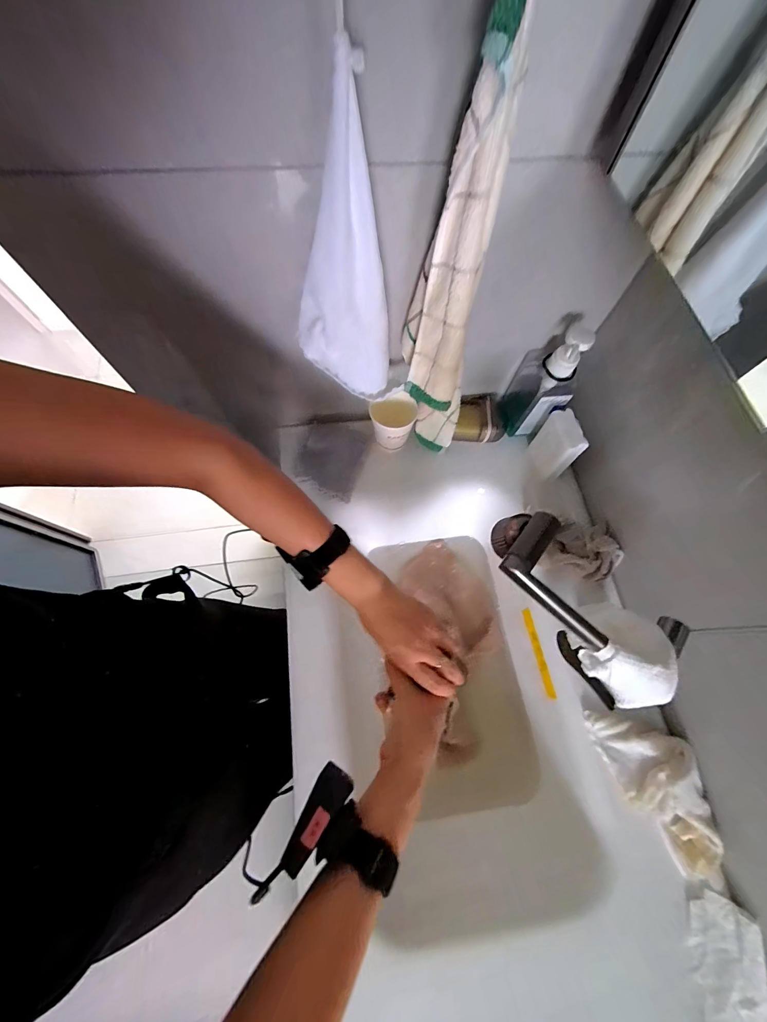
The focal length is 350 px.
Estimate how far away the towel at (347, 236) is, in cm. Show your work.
Opposite edges: (343, 30), (343, 388)
Physical size ≈ 34.3 cm
Apparent size = 388 − 30 = 358 px
Distance from the camera = focal length × physical size ÷ apparent size = 350 × 34.3 ÷ 358 = 33.5 cm
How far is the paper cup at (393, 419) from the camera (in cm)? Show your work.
Opposite edges: (393, 391), (393, 450)
Physical size ≈ 9.5 cm
Apparent size = 450 − 391 = 59 px
Distance from the camera = focal length × physical size ÷ apparent size = 350 × 9.5 ÷ 59 = 56.4 cm
